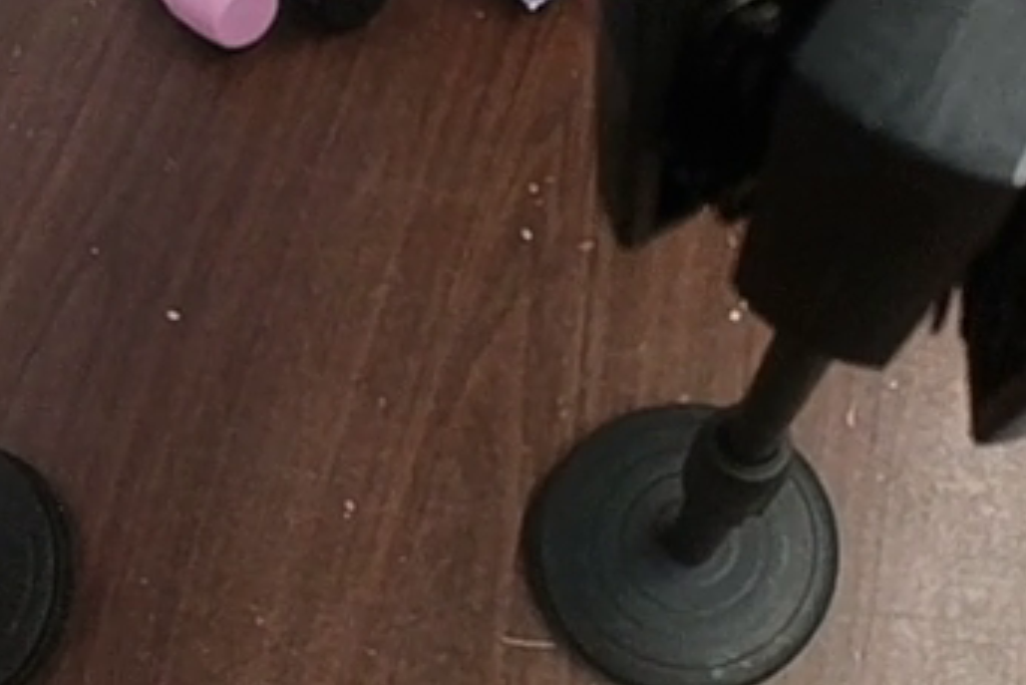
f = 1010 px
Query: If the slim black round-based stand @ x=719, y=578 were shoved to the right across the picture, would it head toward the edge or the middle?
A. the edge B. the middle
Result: A. the edge
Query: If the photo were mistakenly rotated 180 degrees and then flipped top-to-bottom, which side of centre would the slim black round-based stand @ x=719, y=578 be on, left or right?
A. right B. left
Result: B. left
